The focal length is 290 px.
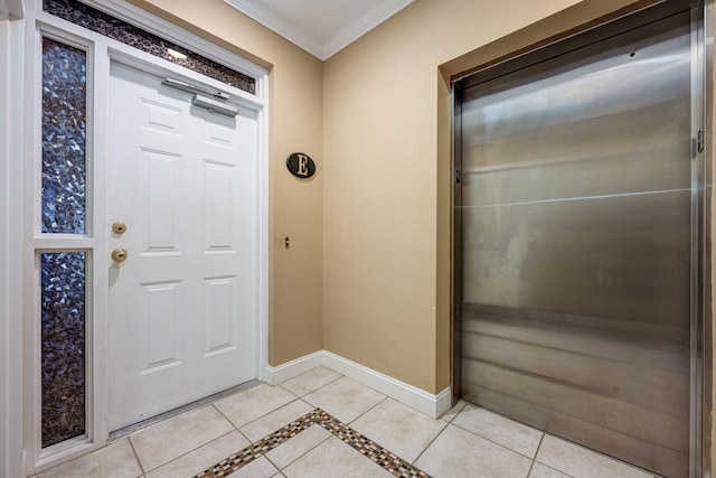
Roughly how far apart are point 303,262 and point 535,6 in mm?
1977

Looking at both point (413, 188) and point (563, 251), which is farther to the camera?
point (413, 188)

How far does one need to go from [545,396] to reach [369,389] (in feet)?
3.43

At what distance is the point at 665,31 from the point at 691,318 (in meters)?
1.22

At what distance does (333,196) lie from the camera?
2311 mm

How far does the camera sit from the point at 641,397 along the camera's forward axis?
133 centimetres

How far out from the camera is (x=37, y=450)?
1.31m

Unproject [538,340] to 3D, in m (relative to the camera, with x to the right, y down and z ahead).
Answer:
(0.98, 0.55, 1.59)

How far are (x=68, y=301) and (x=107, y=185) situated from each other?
591 mm

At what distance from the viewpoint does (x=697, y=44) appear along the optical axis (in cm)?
120

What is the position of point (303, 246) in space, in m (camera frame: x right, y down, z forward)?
(-0.42, 0.06, 2.25)

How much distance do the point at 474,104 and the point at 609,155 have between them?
0.76 meters

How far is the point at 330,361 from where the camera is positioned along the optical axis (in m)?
2.33

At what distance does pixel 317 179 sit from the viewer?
92.3 inches

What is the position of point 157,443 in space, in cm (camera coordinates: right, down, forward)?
(-100, 102, 147)

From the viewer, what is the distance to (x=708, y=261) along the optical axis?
114 centimetres

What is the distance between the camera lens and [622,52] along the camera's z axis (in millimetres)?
1352

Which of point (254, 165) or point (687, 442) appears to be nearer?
point (687, 442)

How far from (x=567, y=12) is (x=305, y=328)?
2370mm

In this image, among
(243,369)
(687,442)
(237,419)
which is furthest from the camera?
(243,369)

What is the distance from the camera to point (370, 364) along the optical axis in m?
2.06

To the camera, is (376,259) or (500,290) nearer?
(500,290)

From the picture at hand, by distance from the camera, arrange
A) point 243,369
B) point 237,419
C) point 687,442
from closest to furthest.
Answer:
1. point 687,442
2. point 237,419
3. point 243,369
